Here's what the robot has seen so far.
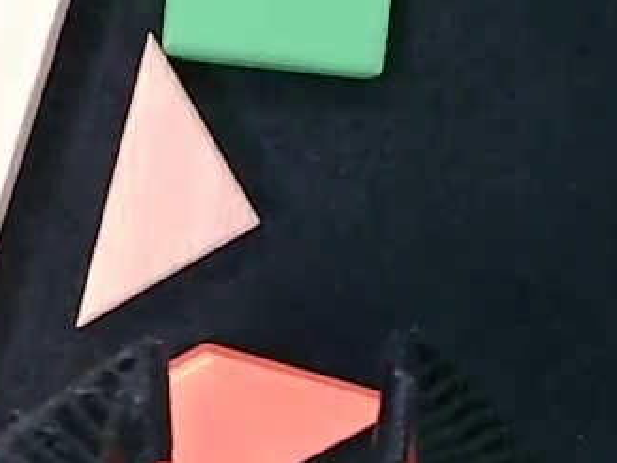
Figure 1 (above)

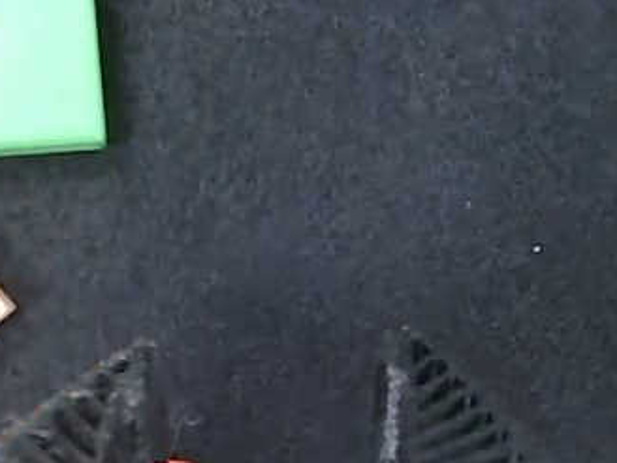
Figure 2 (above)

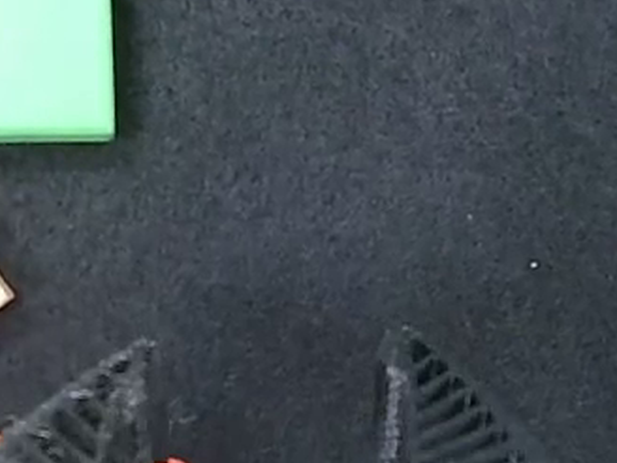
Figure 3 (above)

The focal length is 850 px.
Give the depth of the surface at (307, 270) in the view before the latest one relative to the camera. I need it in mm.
About 152 millimetres

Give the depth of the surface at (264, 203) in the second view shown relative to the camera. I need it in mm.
About 150 millimetres

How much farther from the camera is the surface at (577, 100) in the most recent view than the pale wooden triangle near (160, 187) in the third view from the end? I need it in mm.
27 millimetres

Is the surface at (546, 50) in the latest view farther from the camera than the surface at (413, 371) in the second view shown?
Yep

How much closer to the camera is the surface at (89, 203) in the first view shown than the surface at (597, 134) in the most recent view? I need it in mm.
23 millimetres

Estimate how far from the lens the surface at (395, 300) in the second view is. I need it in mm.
About 155 millimetres

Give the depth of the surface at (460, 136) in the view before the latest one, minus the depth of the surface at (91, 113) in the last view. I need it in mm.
24 millimetres

